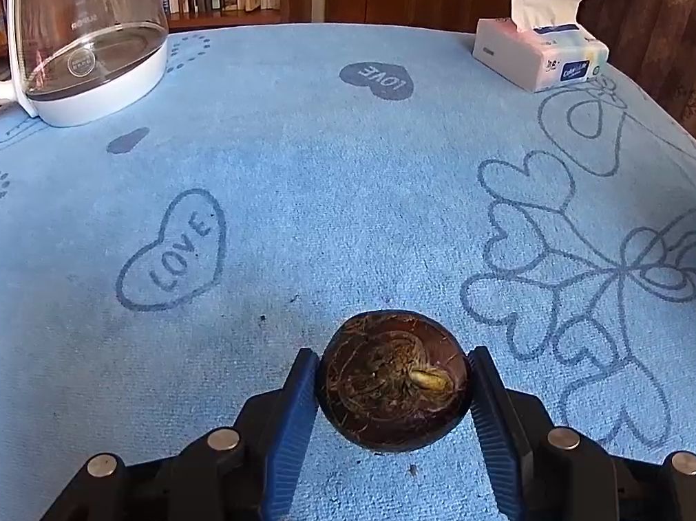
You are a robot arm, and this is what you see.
(1) distance from camera to the dark brown round fruit at pixel (391, 381), in meters?
Solution: Its depth is about 0.104m.
(2) Tell me if the dark brown round fruit at pixel (391, 381) is wider than 0.022m.
Solution: yes
(3) Can you tell me which is farther away, the tissue pack at pixel (540, 46) or the blue cloth at pixel (93, 288)?
Solution: Farther: the tissue pack
